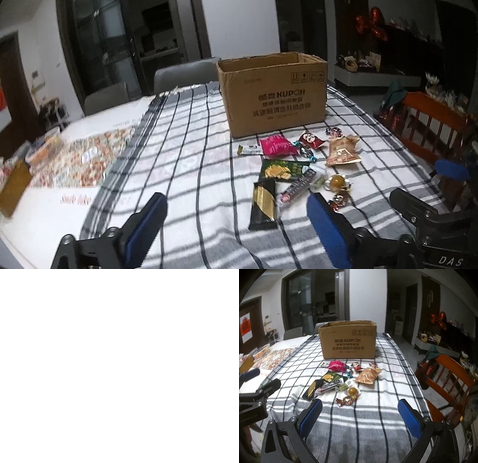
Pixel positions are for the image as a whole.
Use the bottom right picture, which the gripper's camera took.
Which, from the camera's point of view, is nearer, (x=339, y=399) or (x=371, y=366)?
(x=339, y=399)

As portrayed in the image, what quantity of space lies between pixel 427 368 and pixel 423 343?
187.5cm

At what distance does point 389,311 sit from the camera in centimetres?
318.6

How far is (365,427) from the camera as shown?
0.569 feet

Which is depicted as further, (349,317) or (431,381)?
(349,317)

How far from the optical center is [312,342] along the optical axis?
65.2 centimetres

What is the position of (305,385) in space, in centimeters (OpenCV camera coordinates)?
(-18.5, 6.6, 28.1)

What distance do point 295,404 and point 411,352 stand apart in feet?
8.169

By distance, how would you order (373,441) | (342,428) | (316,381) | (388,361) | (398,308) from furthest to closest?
(398,308), (388,361), (316,381), (342,428), (373,441)

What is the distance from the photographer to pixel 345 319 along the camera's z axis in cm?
149.7

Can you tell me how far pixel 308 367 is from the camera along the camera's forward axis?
37.1 centimetres

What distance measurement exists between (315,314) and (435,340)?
291.0cm

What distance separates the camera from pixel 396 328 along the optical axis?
125.89 inches

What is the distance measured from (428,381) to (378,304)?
1353mm

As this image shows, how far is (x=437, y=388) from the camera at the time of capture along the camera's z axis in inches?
14.87

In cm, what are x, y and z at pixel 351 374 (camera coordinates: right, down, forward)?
(-2.3, 3.1, 32.7)

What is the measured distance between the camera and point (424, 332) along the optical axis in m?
1.953
